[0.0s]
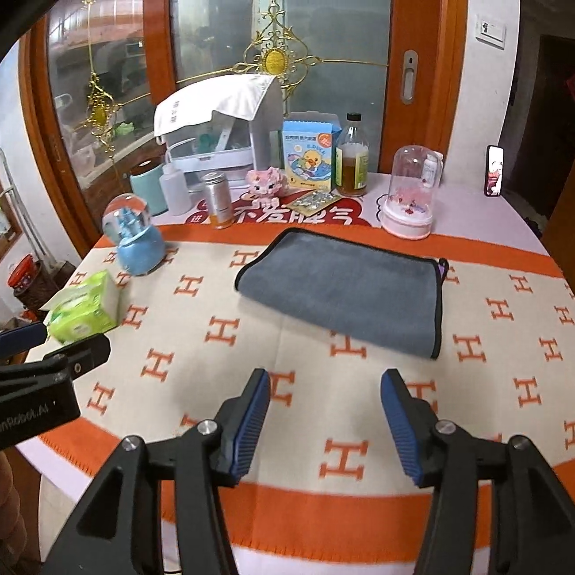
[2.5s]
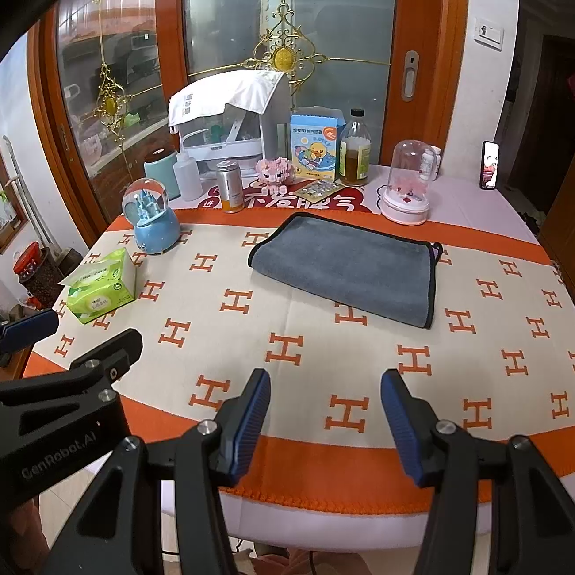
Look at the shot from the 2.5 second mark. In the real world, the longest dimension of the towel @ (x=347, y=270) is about 29.9 centimetres.
